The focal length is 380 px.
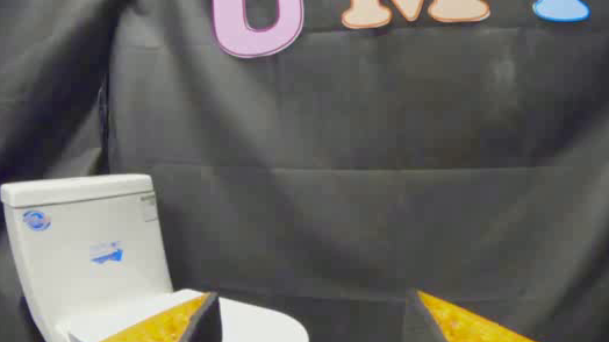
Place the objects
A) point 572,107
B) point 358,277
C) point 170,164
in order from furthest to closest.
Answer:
point 170,164
point 358,277
point 572,107

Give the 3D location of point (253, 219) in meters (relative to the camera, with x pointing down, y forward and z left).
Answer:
(0.139, 0.942, 0.127)

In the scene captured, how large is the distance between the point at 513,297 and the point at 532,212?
255 millimetres

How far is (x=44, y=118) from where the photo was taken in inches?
32.56

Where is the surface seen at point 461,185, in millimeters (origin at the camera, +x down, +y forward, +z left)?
(40, 803, -352)

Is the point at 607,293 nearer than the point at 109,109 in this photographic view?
Yes

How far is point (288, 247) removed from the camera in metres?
0.928

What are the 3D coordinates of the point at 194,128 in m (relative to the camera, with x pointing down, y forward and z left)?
(-0.125, 0.961, 0.288)

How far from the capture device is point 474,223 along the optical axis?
0.807 metres

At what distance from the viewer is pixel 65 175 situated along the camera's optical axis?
90.9cm

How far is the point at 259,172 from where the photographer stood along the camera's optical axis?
924mm

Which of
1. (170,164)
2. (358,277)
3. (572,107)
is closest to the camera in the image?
(572,107)

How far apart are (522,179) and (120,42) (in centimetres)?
116.6

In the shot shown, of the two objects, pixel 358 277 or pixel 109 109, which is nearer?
pixel 358 277

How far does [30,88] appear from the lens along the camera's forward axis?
763 mm

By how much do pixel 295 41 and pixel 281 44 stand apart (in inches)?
1.42

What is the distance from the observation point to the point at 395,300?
879mm

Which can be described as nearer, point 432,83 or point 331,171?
point 432,83

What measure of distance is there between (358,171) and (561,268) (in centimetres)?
58.9

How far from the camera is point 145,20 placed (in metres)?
0.977

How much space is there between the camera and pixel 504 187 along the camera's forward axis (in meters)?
0.778

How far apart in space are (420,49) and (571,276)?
2.438 feet

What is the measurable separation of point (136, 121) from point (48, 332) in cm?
68.1
